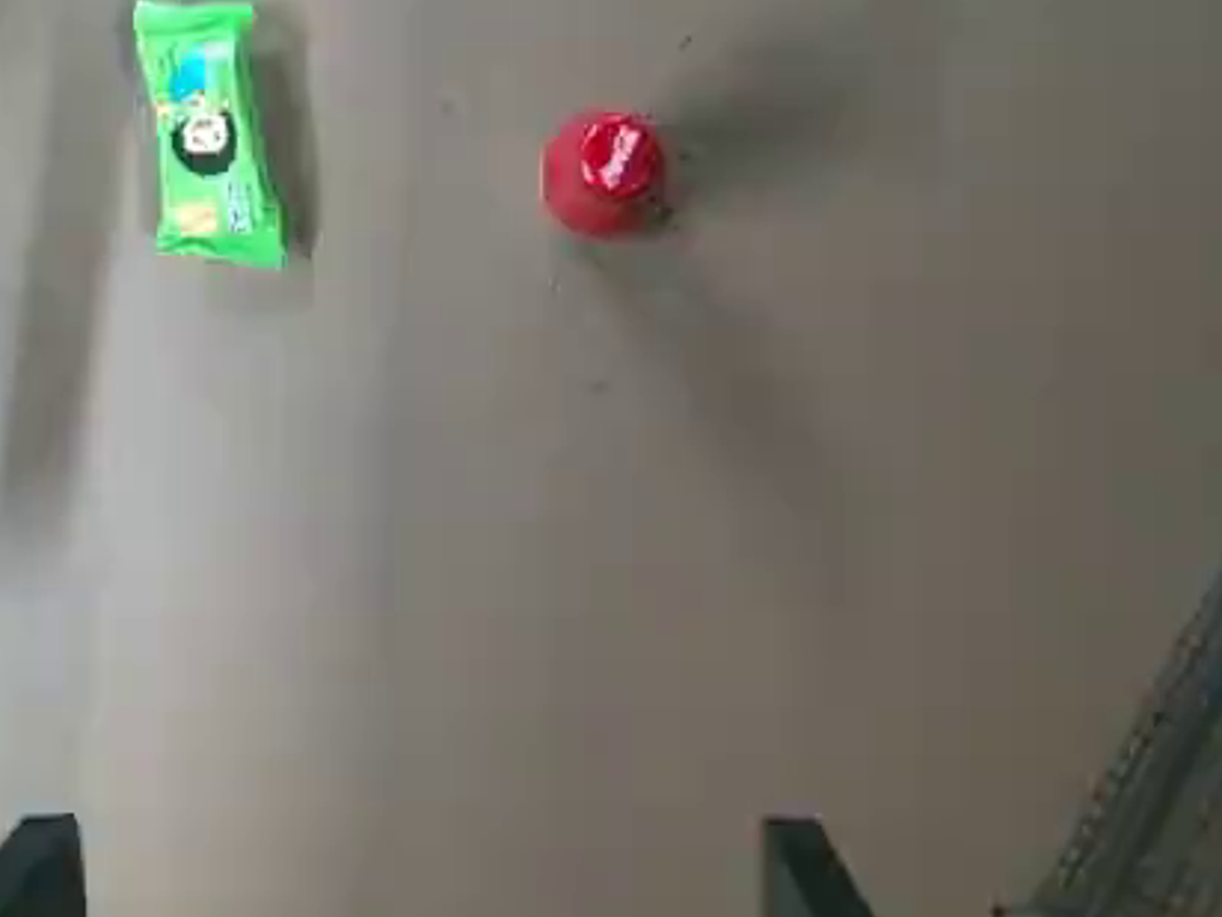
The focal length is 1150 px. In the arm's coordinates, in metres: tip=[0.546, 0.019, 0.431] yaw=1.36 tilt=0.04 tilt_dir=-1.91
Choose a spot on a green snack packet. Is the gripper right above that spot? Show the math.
Green snack packet: pixel (223, 212)
Where the gripper would land: (515, 442)
Gap right in the image ~ -0.134 m
Gap up in the image ~ 0.114 m
Image right, in the arm's axes = (cos(yaw), sin(yaw)) = (cos(1.36), sin(1.36)) = (0.209, 0.978)
Image up, in the arm's axes = (-sin(yaw), cos(yaw)) = (-0.978, 0.209)
Move = gap right * image right + gap up * image up = -0.134 * (0.209, 0.978) + 0.114 * (-0.978, 0.209) = (-0.139, -0.107) m
New position = tip + move = (0.546, 0.019) + (-0.139, -0.107) = (0.407, -0.088) m
Distance to move = sqrt((-0.139)**2 + (-0.107)**2) = 0.175 m
Lined up (within 0.02 m)? 0.175 >= 0.02, so no
